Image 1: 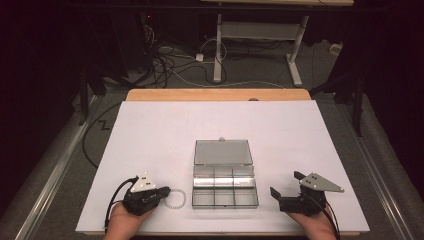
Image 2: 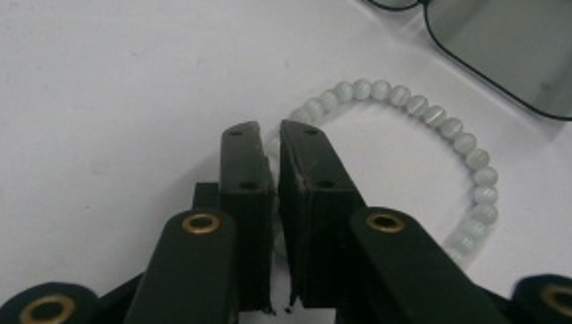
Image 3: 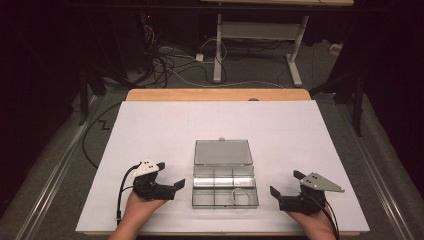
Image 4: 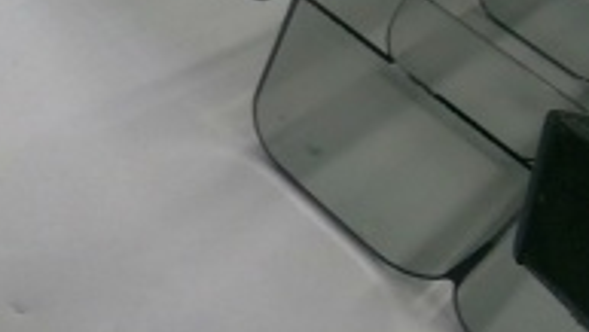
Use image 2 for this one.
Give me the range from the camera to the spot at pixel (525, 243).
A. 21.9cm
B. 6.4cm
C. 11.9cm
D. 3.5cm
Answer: C
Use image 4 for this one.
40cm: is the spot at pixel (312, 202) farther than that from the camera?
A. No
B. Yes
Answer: A
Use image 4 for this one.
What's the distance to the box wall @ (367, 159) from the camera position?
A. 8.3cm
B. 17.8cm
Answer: B
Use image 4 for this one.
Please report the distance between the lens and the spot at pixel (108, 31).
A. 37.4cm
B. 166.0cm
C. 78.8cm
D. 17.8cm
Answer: D
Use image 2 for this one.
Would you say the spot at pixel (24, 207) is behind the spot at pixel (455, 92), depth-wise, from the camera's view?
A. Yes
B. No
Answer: B
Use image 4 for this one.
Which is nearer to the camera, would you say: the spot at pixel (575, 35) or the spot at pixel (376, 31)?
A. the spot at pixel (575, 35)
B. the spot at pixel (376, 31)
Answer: B
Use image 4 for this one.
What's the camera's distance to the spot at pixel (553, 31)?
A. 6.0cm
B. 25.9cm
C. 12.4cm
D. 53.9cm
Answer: B
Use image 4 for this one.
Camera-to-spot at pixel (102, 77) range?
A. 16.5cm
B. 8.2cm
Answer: A
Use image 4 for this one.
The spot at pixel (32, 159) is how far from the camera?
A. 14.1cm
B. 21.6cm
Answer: A
